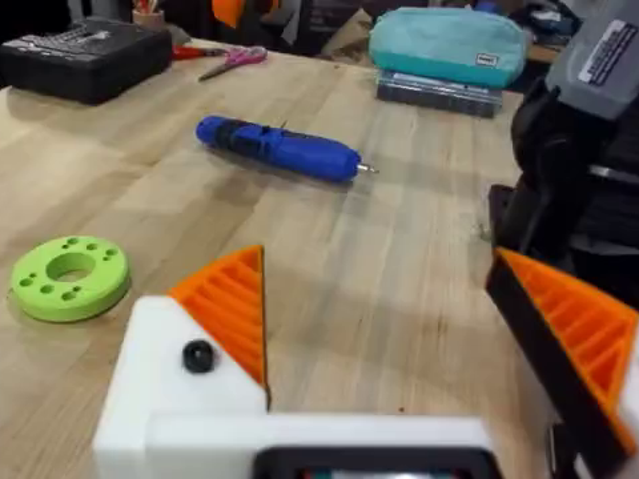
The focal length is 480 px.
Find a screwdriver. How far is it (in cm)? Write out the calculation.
Position in the image: (274, 144)
Edge pixels: (194, 130), (372, 170)
Size in the image = √((372 − 194)² + (170 − 130)²) = 182 px
True size ≈ 22.5 cm
Distance = focal length × true size ÷ size in the image = 480 × 22.5 ÷ 182 = 59.3 cm
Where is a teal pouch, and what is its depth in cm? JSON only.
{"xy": [447, 41], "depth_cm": 74.0}
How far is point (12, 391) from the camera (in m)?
0.32
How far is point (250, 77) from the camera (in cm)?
83.6
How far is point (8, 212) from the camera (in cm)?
48.2
